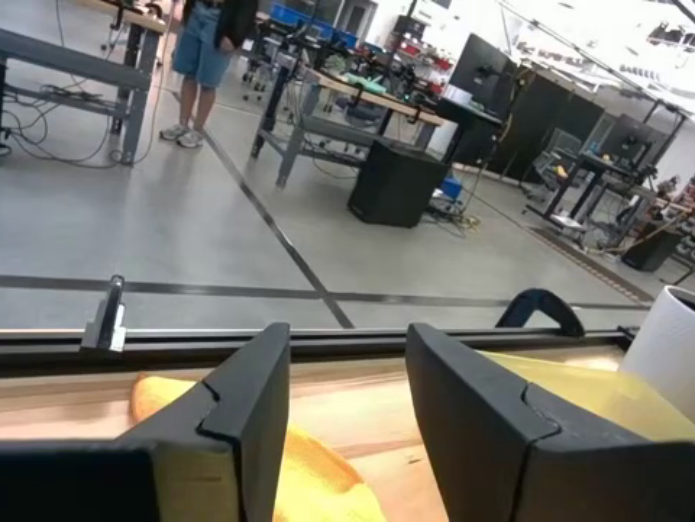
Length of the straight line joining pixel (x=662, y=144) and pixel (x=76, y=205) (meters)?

approximately 4.99 m

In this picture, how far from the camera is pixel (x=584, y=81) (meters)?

approximately 5.22 m

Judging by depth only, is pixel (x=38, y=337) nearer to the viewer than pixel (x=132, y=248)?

yes

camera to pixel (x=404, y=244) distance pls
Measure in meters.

approximately 3.37 m

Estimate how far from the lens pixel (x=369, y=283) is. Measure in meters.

approximately 2.63 m

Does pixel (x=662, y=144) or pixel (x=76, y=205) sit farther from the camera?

pixel (x=662, y=144)

